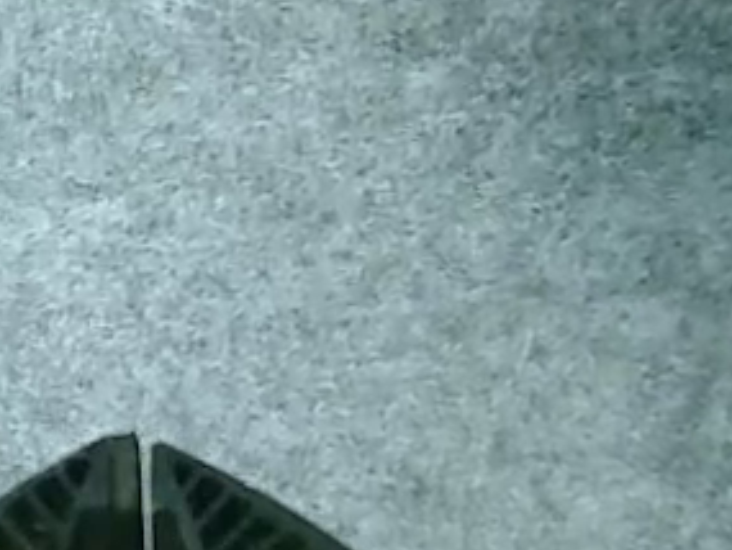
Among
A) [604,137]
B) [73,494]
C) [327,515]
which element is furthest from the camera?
[327,515]

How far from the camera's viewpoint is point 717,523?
0.710ft

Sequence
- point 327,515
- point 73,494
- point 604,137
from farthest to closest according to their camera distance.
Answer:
point 327,515 > point 604,137 > point 73,494

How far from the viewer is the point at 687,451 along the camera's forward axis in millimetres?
215

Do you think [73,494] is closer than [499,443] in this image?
Yes

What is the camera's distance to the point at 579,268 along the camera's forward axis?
213mm

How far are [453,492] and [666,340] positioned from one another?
0.05 metres

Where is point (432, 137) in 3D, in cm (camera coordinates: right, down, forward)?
(1.2, -2.5, 21.4)

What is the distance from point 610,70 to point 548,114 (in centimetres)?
1.2

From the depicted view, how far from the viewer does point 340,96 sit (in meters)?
0.22

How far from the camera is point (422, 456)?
8.82 inches

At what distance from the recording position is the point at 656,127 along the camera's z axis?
0.21 meters

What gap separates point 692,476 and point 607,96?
6.9 centimetres

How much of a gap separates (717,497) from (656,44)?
8.0 centimetres

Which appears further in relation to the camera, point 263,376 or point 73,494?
point 263,376

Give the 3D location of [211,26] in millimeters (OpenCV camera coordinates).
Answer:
(-29, -47, 218)

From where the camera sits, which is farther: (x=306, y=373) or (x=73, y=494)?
(x=306, y=373)

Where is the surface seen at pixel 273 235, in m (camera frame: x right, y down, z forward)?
(-0.018, -0.008, 0.222)

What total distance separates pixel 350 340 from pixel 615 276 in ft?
0.16

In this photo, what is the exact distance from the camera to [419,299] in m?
0.22

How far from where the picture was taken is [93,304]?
231mm

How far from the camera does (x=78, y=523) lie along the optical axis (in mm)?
118
